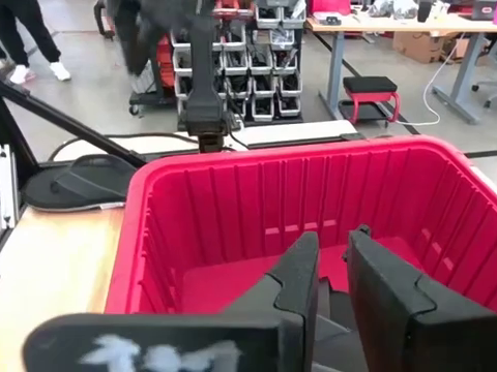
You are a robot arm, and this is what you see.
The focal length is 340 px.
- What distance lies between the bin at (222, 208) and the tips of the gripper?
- 15.5 inches
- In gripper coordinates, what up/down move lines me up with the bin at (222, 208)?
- 5.5 inches down
